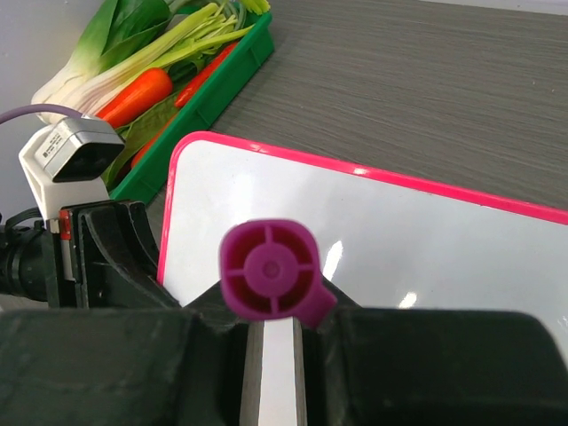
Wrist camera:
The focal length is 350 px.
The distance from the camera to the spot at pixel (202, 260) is 231 mm.
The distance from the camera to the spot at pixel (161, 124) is 487 mm.
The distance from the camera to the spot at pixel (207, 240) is 228 mm.
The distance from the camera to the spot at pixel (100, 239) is 231 mm.
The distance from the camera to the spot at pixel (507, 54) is 409 mm.
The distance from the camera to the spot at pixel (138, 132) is 469 mm.
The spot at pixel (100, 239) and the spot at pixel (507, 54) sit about 473 mm from each other.
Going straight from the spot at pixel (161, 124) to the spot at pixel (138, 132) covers 35 mm.
